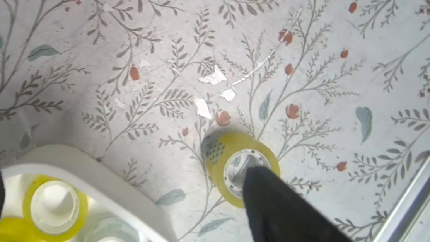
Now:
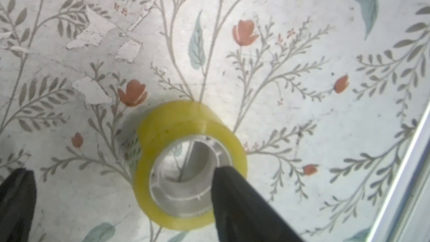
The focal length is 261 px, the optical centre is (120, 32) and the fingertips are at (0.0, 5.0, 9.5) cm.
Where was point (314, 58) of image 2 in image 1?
[328, 142]
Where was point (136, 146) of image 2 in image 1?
[218, 147]
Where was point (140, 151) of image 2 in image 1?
[222, 149]
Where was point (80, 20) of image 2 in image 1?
[210, 69]
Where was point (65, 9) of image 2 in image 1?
[205, 60]
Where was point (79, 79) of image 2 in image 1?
[198, 98]
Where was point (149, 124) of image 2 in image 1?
[228, 138]
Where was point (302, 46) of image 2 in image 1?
[322, 133]
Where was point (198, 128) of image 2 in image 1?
[258, 148]
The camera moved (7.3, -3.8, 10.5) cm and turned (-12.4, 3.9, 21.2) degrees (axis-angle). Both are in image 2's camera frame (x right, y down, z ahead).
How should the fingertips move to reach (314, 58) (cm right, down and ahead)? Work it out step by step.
Match in image 1: (328, 142)
Lens distortion: small, but non-square pixels can throw off triangulation
Depth: about 12.3 cm
Right of the camera = (x - centre x) * depth / focal length = (314 - 120) * 12.3 / 261 = 9.1 cm
Down from the camera = (y - centre y) * depth / focal length = (58 - 32) * 12.3 / 261 = 1.2 cm
From the fingertips = (right, down, depth) - fingertips = (9.1, 1.2, 12.3) - (0.0, 5.0, 9.5) = (9.1, -3.8, 2.8) cm
Is that point where the fingertips would close? no
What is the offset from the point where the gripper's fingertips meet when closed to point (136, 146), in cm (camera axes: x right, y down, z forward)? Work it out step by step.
Match in image 1: (218, 147)
Lens distortion: small
Without the rotation = (218, 147) rotated by (12.4, -3.9, -21.2) degrees = (216, 48)
Shift in y = 48 - 146 = -98 px
Pixels from centre = 48 - 32 = 16 px
Depth = (focal length * move down - pixels from centre * move ahead) / shift = (261 * (-3.8) - 16 * 10.5) / (-98) = (-991.8 - 168) / (-98) = -1159.8 / (-98) = 11.8 cm
Right of the camera: about 0.7 cm
Down from the camera: about 4.8 cm
From the fingertips = (right, down, depth) - fingertips = (0.7, 4.8, 11.8) - (0.0, 5.0, 9.5) = (0.7, -0.2, 2.3) cm
Is that point where the fingertips would close? no
